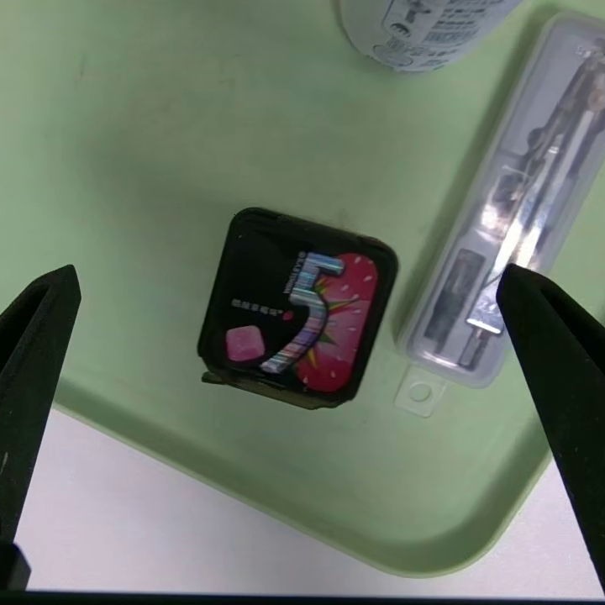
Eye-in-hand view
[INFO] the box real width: 4.1cm
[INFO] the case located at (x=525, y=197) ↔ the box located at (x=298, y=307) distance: 10.5cm
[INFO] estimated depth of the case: 18.3cm
